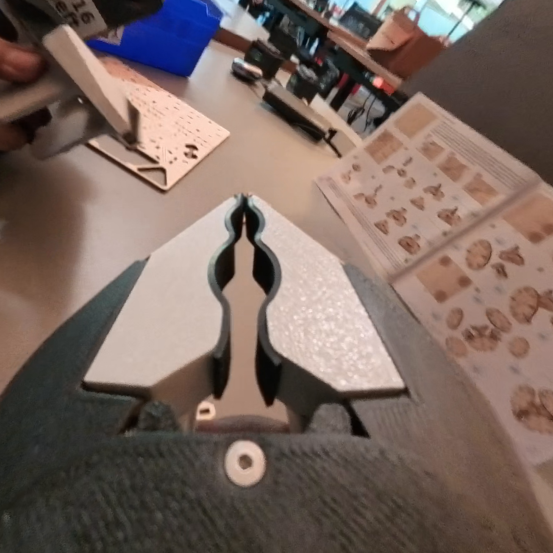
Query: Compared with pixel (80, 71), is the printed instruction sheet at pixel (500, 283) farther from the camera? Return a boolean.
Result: true
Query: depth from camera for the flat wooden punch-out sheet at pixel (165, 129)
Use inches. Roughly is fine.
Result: That's 13 inches.
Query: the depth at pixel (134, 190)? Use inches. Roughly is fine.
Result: Depth: 10 inches.
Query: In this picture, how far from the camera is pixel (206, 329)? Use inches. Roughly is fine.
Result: The camera is 3 inches from pixel (206, 329).
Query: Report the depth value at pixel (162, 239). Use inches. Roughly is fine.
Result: 10 inches or so.
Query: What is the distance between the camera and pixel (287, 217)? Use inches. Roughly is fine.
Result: That's 15 inches.
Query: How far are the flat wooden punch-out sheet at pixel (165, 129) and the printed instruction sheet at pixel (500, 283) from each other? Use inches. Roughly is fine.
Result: Close to 14 inches.
